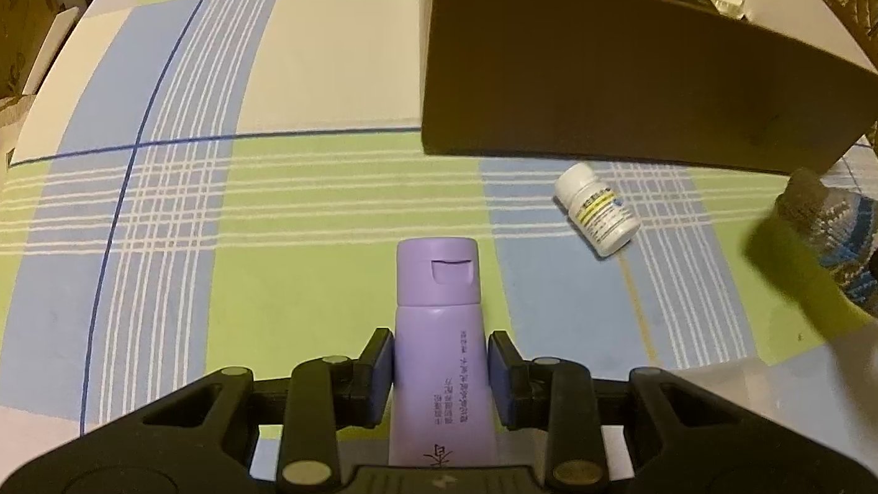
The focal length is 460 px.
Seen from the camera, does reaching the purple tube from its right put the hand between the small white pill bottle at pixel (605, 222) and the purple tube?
yes
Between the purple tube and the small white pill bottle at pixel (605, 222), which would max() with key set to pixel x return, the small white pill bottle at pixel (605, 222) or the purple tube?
the small white pill bottle
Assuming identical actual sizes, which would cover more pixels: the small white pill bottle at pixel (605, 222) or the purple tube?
the purple tube
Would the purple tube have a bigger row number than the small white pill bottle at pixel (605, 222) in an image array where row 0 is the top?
yes
